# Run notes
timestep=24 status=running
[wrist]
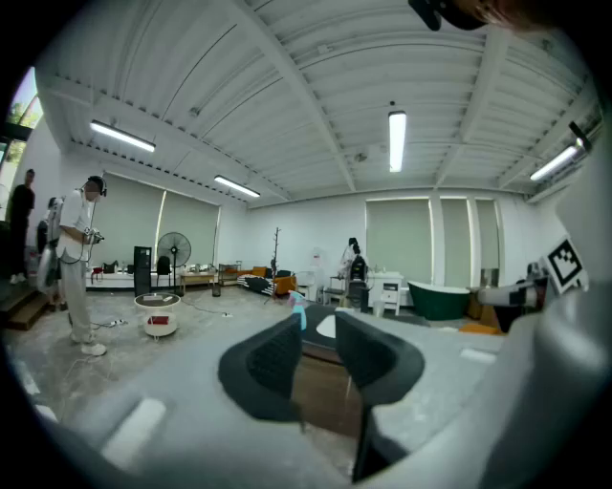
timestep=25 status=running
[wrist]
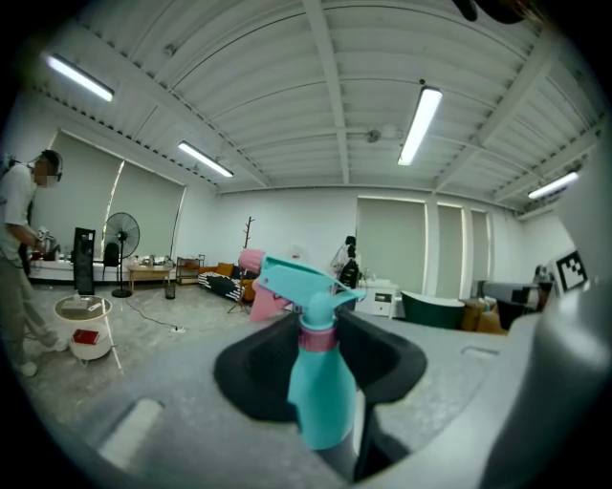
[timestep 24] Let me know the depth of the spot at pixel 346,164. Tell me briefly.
2.44 metres or so.
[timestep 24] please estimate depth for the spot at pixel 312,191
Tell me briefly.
The depth is 3.75 metres.
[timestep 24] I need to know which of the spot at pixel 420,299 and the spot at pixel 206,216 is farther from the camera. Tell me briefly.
It would be the spot at pixel 206,216.
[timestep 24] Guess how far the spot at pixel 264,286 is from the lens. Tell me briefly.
Close to 3.36 metres.
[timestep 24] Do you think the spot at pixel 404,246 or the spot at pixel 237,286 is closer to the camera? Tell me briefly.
That's the spot at pixel 404,246.
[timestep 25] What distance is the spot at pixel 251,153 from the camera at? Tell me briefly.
Depth: 2.29 metres.
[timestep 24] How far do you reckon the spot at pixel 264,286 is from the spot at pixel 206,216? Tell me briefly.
About 2.64 metres apart.
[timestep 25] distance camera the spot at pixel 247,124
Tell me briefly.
It's about 1.62 metres away.
